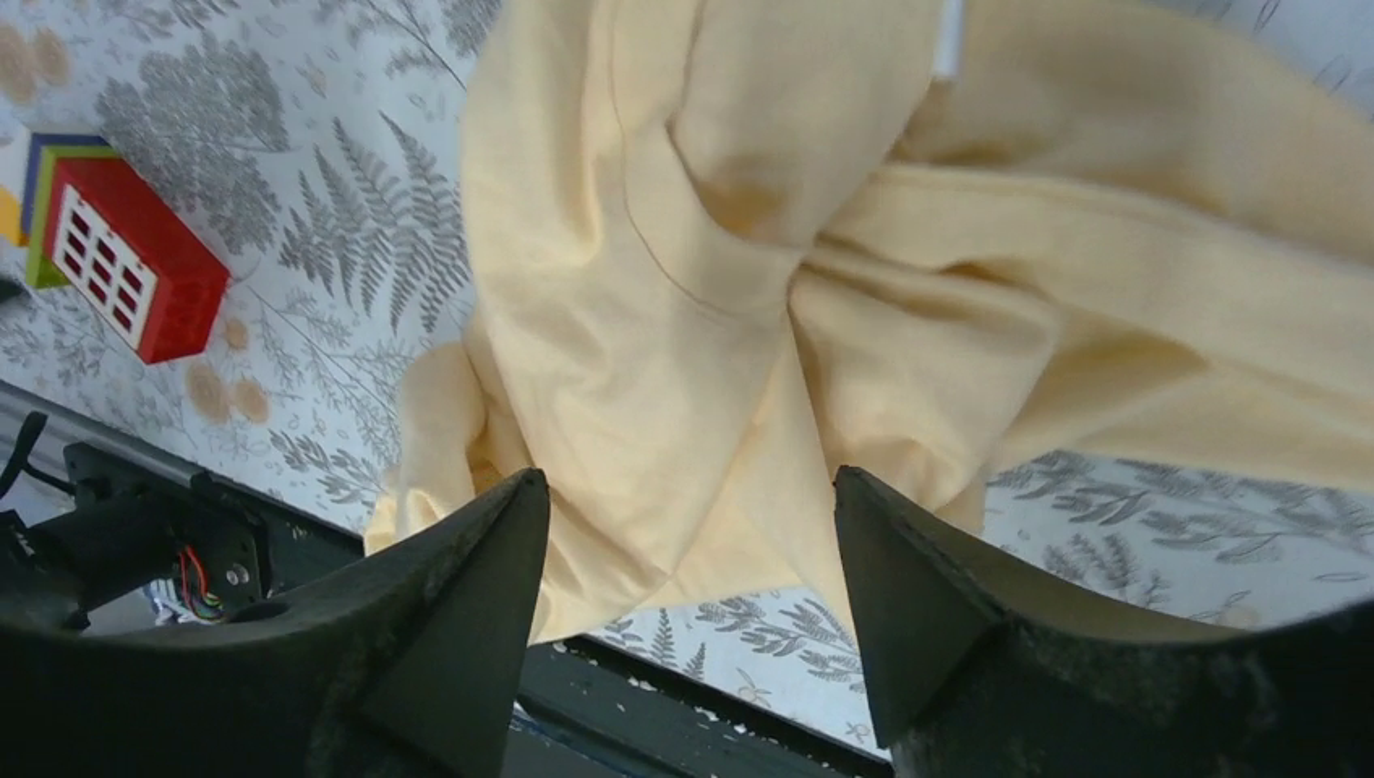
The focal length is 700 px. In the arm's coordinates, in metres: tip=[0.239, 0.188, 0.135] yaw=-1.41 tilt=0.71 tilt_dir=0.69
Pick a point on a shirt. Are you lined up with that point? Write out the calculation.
Shirt: at (713, 324)
Spot straight below the gripper: (796, 388)
Error right in the picture: about -0.022 m
Error up in the picture: about 0.022 m
Picture right, in the arm's axes = (cos(yaw), sin(yaw)) = (cos(-1.41), sin(-1.41)) = (0.160, -0.987)
Picture up, in the arm's axes = (-sin(yaw), cos(yaw)) = (0.987, 0.160)
Move = error right * picture right + error up * picture up = -0.022 * (0.160, -0.987) + 0.022 * (0.987, 0.160) = (0.018, 0.025) m
Goal = tip + move = (0.239, 0.188) + (0.018, 0.025) = (0.257, 0.213) m
Length of the move = sqrt(0.018^2 + 0.025^2) = 0.031 m
Lined up (within 0.02 m)? 0.031 >= 0.02, so no
